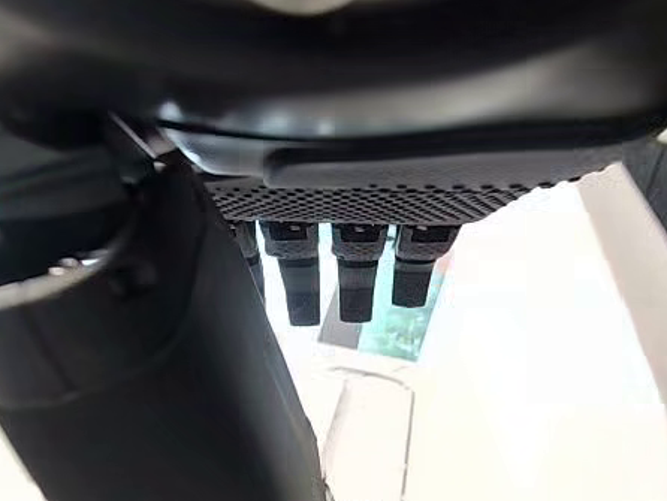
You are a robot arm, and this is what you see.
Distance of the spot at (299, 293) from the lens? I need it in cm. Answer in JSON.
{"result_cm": 18.0}
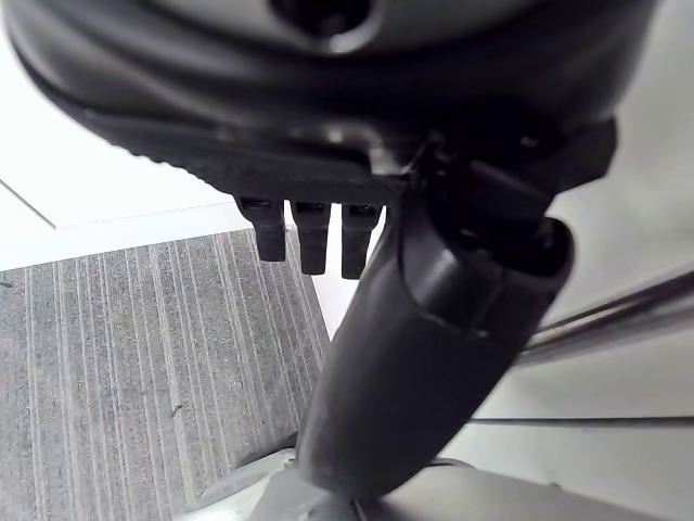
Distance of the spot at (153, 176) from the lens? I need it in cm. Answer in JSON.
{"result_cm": 53.2}
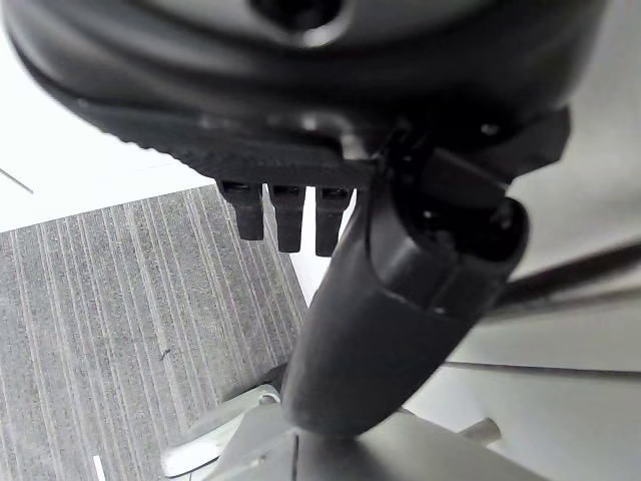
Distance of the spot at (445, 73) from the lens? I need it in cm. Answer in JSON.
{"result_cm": 4.5}
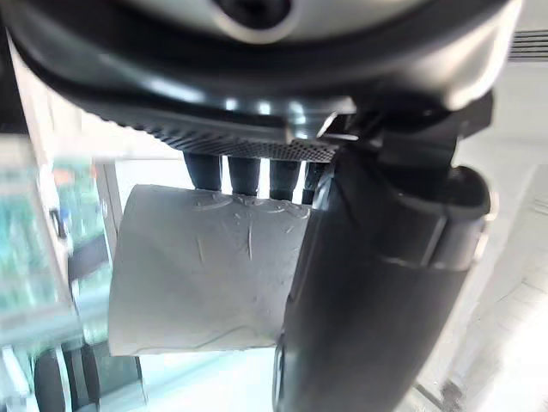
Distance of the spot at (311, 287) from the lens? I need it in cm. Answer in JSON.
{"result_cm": 6.6}
